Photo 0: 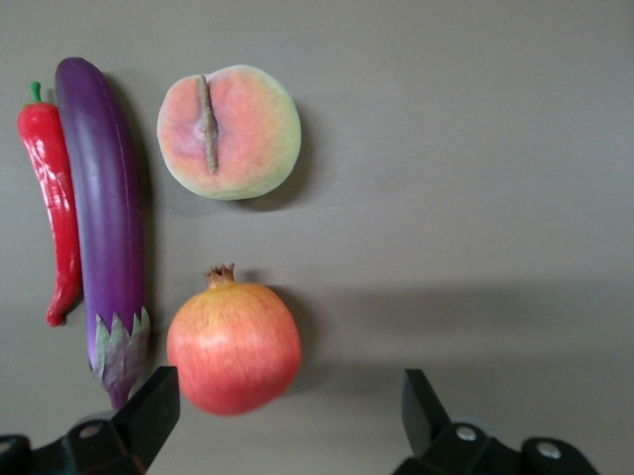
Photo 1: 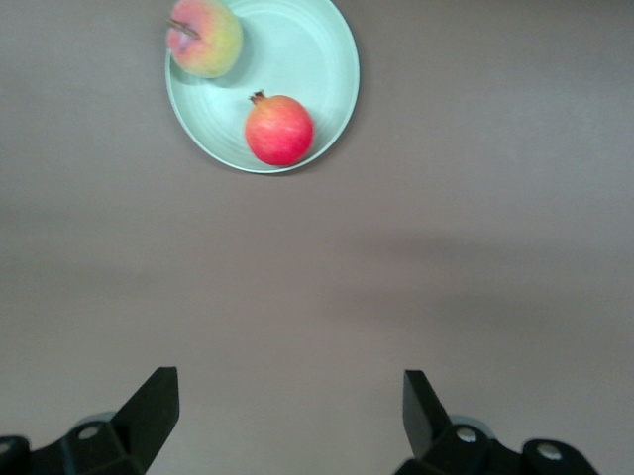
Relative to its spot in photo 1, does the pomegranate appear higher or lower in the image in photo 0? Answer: lower
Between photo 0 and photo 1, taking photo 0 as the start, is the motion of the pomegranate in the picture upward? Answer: yes
